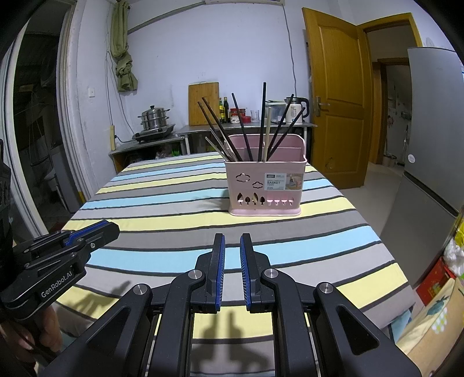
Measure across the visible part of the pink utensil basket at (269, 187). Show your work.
Real size: about 13.4 cm
Edges: (226, 175), (303, 175)
Size in the image = 303 - 226 = 77 px
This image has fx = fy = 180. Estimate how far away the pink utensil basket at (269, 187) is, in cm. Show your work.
Distance from the camera = focal length * real size / size in the image = 180 * 13.4 / 77 = 31.3 cm
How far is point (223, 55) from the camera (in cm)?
135.4
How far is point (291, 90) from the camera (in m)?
1.531
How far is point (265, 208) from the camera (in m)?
0.332
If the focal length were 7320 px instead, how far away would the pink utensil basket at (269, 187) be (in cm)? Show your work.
Distance from the camera = focal length * real size / size in the image = 7320 * 13.4 / 77 = 1273.9 cm
